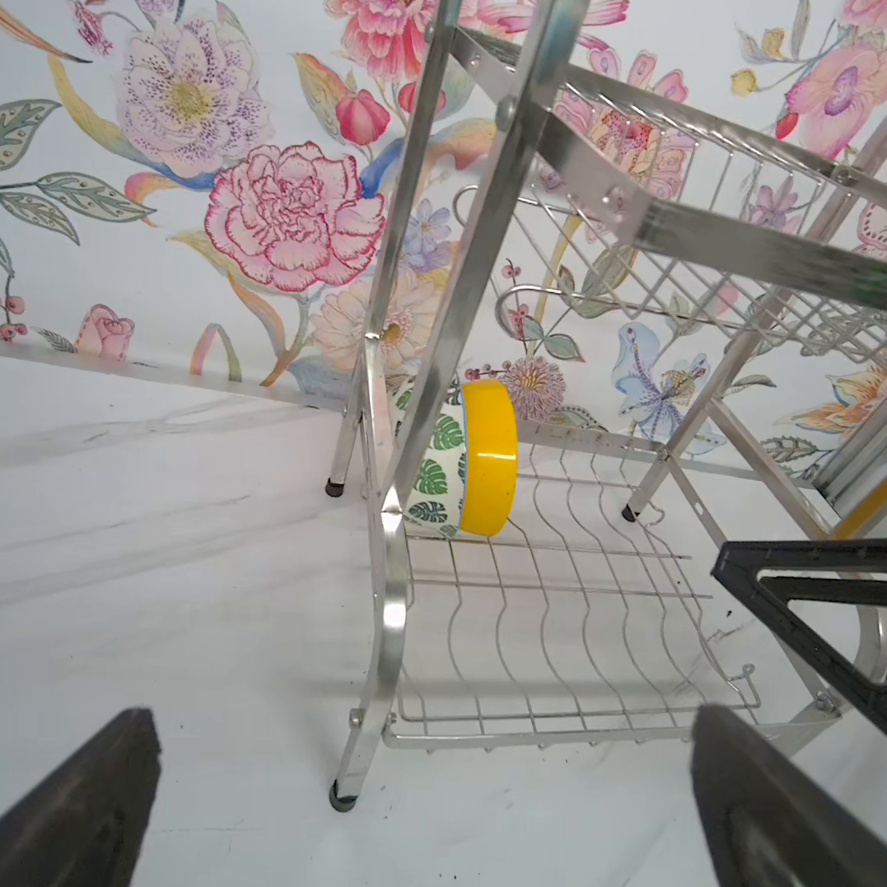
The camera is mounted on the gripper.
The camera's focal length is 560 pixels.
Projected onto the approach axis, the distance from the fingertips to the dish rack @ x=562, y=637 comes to 264 millimeters.
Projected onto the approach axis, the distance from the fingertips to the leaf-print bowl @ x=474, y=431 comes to 267 millimeters.
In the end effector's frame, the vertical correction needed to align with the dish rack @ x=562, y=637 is 252 millimeters down.
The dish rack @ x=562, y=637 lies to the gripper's right.
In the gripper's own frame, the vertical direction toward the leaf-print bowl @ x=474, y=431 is down.
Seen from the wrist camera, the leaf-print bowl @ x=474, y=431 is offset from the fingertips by 36 millimeters right.
